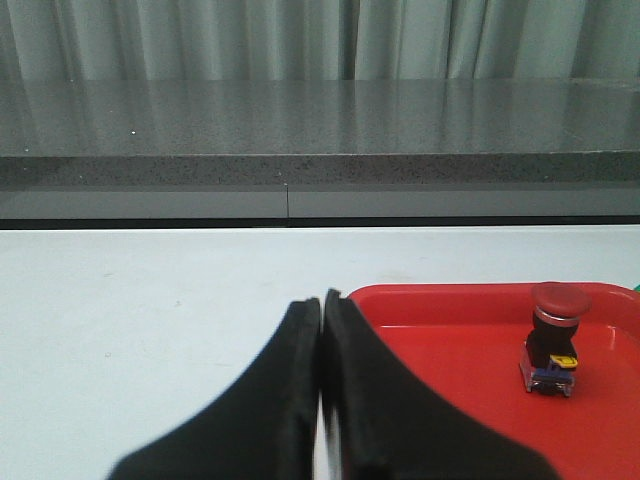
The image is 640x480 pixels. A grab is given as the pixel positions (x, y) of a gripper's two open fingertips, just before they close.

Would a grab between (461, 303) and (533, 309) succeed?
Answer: No

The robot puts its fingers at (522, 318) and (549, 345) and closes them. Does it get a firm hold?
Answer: No

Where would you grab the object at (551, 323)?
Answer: [[507, 320], [600, 345]]

